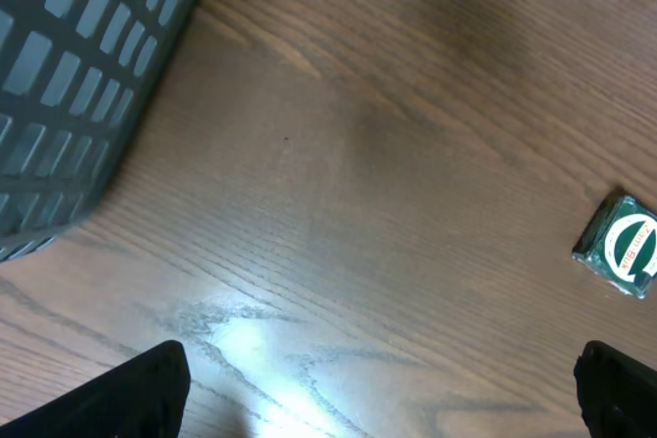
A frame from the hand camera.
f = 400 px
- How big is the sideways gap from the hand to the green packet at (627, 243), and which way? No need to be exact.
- 20 cm right.
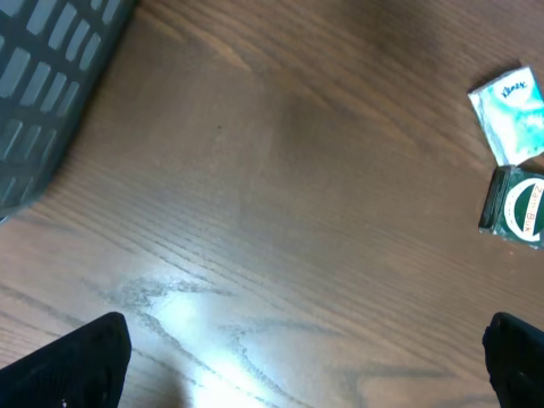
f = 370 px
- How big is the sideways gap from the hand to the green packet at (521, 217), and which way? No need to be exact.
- 19 cm right.
